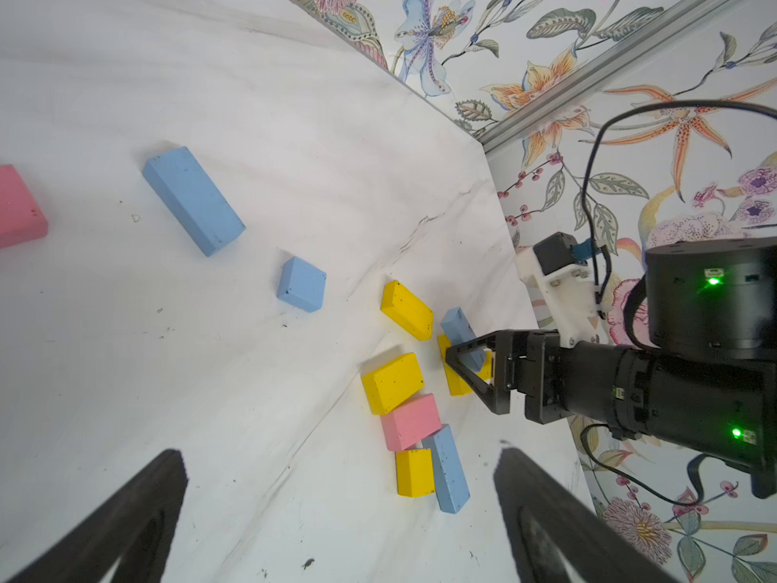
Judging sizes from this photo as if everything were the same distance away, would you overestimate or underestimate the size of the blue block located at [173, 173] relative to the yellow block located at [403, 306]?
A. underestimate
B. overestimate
B.
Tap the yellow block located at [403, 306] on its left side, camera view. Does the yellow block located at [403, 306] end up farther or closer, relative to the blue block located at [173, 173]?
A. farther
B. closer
A.
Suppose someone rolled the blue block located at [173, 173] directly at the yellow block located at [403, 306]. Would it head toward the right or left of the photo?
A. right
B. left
A.
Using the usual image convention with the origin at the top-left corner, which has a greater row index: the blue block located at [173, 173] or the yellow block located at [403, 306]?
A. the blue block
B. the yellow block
B.
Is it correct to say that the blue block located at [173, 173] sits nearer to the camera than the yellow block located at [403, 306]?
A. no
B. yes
B.
